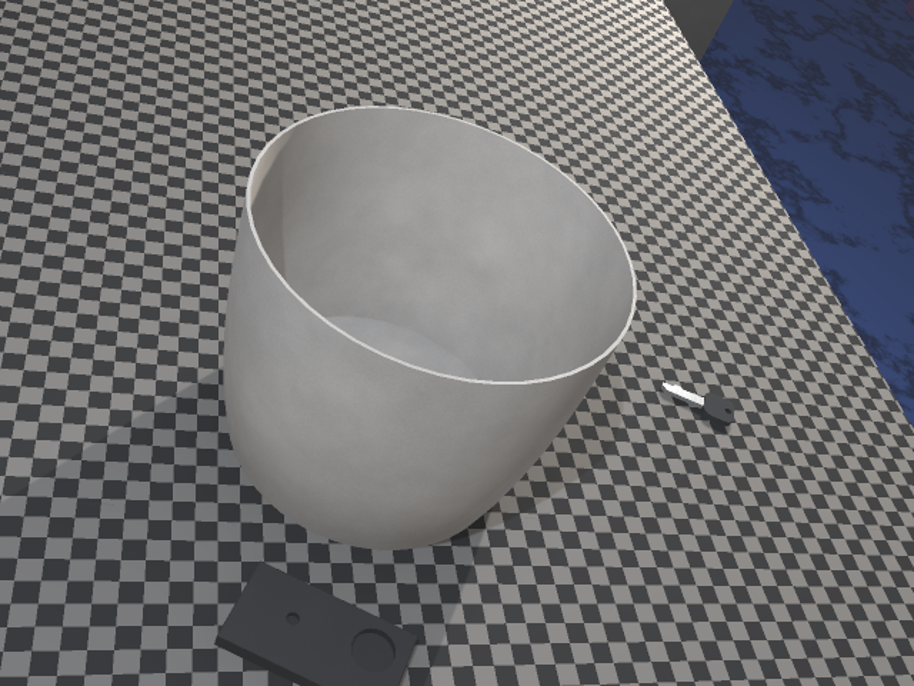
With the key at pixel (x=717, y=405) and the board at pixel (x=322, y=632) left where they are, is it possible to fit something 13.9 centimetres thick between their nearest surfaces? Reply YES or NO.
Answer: YES
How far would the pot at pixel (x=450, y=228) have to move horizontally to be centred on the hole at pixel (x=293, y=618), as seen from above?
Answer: around 11.3 centimetres
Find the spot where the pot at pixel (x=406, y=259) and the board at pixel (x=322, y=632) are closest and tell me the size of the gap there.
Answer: around 2.5 centimetres
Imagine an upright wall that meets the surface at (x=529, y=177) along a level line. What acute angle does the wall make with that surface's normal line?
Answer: around 90 deg
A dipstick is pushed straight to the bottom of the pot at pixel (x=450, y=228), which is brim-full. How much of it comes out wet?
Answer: around 12.3 centimetres
